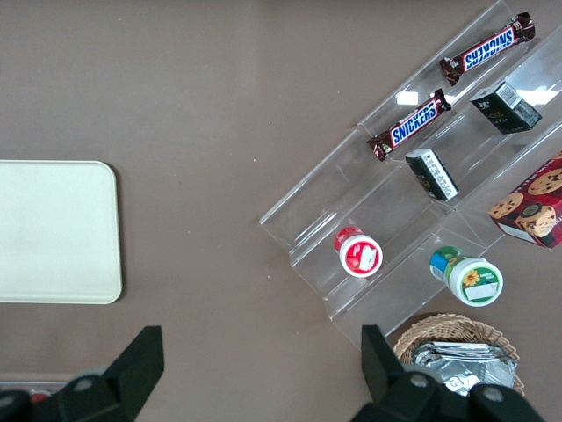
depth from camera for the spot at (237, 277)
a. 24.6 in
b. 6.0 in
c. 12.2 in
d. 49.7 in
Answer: a. 24.6 in
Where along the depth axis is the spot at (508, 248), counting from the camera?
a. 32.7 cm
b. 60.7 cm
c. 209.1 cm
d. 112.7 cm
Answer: b. 60.7 cm
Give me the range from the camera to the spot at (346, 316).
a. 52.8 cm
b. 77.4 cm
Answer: a. 52.8 cm
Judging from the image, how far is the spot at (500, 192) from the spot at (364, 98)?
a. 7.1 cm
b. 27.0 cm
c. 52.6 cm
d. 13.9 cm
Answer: b. 27.0 cm
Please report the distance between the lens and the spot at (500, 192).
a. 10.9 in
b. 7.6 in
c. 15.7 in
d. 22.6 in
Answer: d. 22.6 in
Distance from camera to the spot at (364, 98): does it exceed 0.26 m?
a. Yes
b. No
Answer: a. Yes
